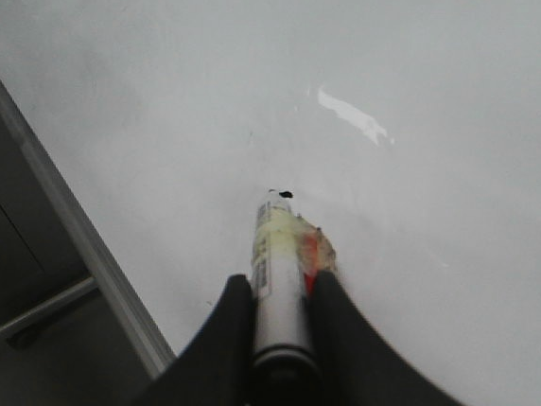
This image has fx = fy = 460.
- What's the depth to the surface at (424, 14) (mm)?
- ~181 millimetres.
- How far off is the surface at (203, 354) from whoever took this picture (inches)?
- ~3.1 inches.
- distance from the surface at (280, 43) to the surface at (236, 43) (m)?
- ~0.030 metres.
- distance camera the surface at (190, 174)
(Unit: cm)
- ~25.8 centimetres.
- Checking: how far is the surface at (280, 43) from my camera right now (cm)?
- ~22.6 centimetres.
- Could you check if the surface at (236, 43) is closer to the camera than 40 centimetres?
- Yes.
